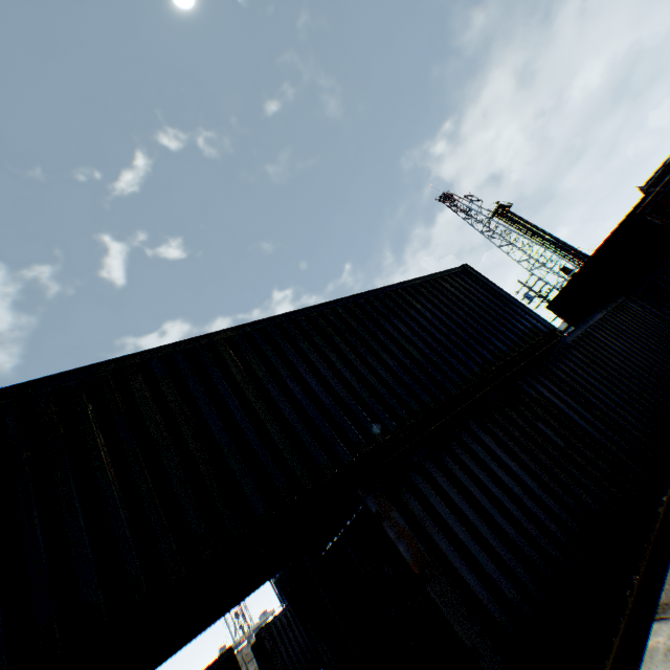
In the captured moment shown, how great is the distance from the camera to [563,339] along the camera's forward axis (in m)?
7.88

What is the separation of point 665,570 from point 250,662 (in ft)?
158

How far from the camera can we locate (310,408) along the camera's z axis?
4637 millimetres

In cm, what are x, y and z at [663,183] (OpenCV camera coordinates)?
(544, -251, 555)

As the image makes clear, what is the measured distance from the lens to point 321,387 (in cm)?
495

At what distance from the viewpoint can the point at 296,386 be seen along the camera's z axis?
485 centimetres

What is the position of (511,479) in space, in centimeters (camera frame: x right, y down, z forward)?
(248, 204, 471)

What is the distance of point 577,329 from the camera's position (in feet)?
27.7

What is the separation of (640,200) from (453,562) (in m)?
22.0

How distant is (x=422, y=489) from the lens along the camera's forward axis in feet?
14.0

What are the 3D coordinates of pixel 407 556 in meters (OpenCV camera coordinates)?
(0.78, 2.38, 3.61)

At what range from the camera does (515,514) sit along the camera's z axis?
171 inches

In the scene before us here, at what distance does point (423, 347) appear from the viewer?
6.26 m

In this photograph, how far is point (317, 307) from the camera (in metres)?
6.27
